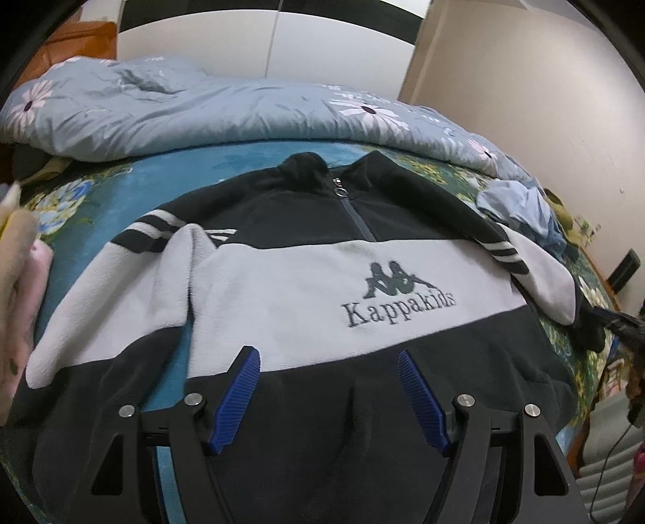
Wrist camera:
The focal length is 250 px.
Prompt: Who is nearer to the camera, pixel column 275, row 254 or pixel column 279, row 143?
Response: pixel column 275, row 254

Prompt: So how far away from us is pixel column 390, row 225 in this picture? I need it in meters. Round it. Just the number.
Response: 0.31

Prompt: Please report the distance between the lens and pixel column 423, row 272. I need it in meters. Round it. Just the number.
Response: 0.26

